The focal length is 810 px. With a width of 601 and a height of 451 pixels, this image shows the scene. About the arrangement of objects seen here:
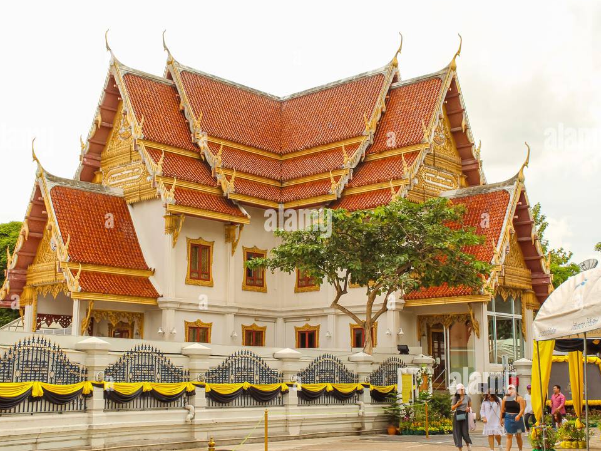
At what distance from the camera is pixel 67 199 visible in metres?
26.5

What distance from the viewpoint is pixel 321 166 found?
3052 cm

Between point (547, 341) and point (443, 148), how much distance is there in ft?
55.5

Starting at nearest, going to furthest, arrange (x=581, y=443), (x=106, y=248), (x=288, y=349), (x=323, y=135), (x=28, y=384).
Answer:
(x=28, y=384) < (x=581, y=443) < (x=288, y=349) < (x=106, y=248) < (x=323, y=135)

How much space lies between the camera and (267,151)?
32.0 meters

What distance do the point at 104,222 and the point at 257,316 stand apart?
6315mm

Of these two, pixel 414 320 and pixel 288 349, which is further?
pixel 414 320

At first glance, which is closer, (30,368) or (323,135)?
(30,368)

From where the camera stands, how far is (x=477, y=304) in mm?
25172

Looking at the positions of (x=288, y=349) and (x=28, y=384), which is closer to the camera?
(x=28, y=384)

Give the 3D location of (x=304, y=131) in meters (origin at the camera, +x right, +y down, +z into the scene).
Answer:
(0.17, -3.84, 33.17)

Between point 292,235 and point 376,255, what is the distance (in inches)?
100

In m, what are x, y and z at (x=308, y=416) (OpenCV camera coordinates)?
(0.21, 4.86, 20.44)

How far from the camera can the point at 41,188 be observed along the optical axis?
1033 inches

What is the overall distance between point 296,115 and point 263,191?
583 centimetres

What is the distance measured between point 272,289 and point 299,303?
3.79 ft

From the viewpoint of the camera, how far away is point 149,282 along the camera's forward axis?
26.5 m

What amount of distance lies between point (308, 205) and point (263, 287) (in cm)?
346

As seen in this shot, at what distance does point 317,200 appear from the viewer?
95.9ft

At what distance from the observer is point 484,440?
2026cm

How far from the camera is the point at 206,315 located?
27.3 m

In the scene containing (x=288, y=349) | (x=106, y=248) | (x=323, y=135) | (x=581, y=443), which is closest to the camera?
(x=581, y=443)

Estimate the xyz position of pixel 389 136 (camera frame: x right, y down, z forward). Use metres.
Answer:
(3.30, -3.30, 30.05)
